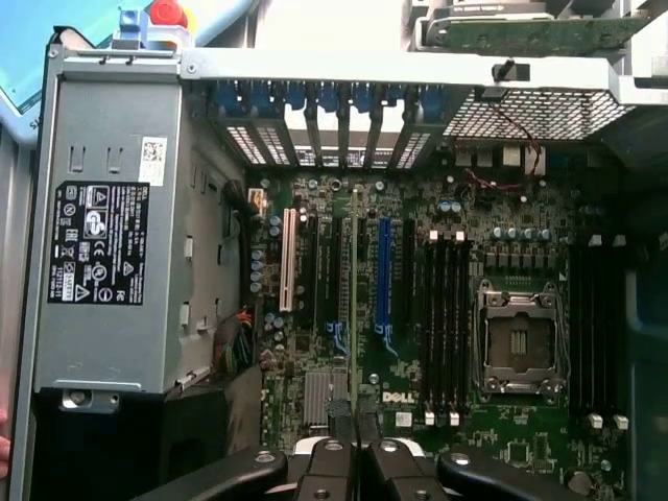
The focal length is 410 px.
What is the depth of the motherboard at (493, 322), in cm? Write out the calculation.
Actual span ≈ 31.3 cm
Edges: (255, 324), (623, 322)
Span in pixels = √((623 − 255)² + (324 − 322)²) = 368 px
Depth = focal length × actual span ÷ span in pixels = 410 × 31.3 ÷ 368 = 34.9 cm
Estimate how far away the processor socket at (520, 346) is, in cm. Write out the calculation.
Actual span ≈ 8.3 cm
Edges: (518, 292), (522, 392)
Span in pixels = √((522 − 518)² + (392 − 292)²) = 100 px
Depth = focal length × actual span ÷ span in pixels = 410 × 8.3 ÷ 100 = 34.0 cm
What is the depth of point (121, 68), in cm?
21.5
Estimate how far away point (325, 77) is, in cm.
21.3
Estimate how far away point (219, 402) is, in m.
0.233
